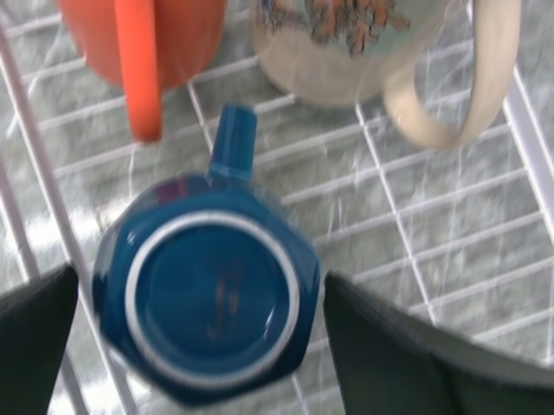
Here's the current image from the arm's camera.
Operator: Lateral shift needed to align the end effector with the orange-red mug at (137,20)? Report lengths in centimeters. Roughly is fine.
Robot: left: 2 centimeters
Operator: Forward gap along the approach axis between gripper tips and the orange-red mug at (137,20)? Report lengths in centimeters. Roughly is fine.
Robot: about 7 centimeters
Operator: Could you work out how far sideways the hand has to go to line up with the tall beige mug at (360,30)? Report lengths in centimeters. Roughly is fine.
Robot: right: 6 centimeters
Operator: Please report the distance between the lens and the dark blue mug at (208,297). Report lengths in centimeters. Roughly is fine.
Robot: about 11 centimeters
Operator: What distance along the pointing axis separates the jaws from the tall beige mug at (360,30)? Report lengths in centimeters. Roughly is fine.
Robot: about 8 centimeters
